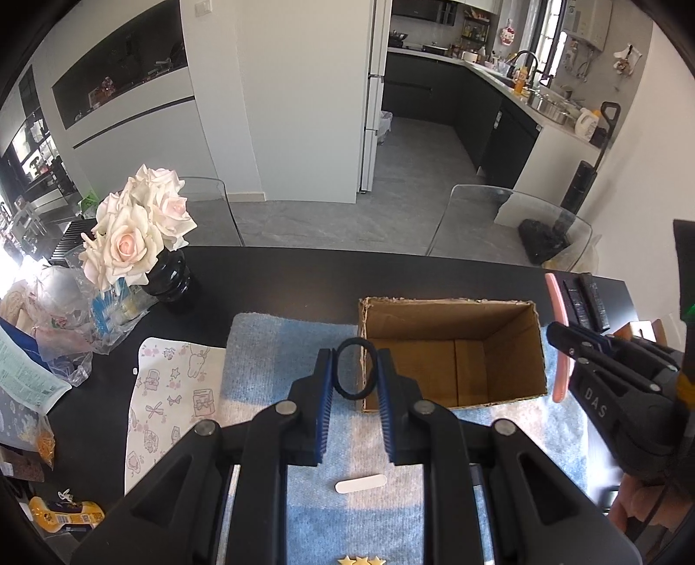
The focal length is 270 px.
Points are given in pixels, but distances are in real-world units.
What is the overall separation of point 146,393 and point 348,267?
413 mm

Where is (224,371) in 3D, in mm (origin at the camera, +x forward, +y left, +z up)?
(320, 173, -112)

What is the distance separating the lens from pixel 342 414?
0.304m

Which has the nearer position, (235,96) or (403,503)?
(403,503)

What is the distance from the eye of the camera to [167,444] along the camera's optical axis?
275mm

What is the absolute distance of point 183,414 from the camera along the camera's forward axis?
0.305 meters

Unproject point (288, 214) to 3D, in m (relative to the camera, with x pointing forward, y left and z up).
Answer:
(1.528, 0.384, 0.445)

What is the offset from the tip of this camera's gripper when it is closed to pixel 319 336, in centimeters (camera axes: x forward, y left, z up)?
(22.7, 4.5, -3.0)

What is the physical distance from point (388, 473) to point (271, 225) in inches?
56.70

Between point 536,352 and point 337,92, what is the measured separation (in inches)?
52.09

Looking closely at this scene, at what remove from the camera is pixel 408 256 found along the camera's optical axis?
1.554 ft

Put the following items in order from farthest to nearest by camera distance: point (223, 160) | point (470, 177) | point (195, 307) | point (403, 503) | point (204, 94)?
point (470, 177) > point (223, 160) > point (204, 94) > point (195, 307) > point (403, 503)

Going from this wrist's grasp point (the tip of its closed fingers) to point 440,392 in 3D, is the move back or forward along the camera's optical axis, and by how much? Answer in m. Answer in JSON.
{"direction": "forward", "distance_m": 0.179}

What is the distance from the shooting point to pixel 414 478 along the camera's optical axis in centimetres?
26.0

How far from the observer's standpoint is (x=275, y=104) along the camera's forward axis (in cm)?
107.5

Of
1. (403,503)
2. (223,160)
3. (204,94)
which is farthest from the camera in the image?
(223,160)

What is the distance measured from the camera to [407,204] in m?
1.658

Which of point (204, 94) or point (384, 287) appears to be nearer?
point (384, 287)

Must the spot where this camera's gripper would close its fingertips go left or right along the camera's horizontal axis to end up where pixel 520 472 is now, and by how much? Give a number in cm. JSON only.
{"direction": "right", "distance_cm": 4.4}

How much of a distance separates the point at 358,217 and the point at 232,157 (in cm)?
86.2

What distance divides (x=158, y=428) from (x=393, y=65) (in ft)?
9.748

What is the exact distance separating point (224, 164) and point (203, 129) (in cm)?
28.1

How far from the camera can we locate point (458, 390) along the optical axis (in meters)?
0.311

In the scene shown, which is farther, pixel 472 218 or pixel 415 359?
pixel 472 218

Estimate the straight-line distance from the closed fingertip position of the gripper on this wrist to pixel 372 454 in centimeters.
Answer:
22.4

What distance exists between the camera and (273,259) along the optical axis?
1.506 feet

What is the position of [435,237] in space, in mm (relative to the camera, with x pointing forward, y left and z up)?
(1476, -479, 293)
